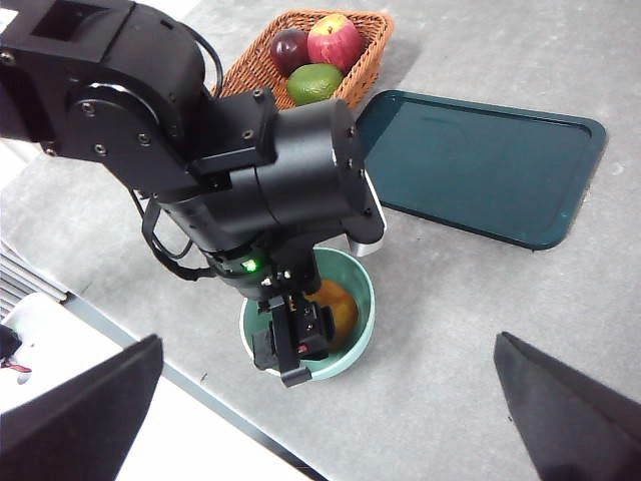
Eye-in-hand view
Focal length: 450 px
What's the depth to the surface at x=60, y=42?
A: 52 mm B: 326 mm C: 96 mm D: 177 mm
D
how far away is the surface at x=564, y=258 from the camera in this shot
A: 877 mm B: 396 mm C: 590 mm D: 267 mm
B
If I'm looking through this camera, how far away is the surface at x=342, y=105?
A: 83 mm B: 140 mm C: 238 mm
C
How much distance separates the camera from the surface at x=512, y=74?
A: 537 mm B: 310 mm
A
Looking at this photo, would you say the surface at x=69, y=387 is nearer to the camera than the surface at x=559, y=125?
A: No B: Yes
B
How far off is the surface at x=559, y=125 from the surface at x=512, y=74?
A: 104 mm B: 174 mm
A
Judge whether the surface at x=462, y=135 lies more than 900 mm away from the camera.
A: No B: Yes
A
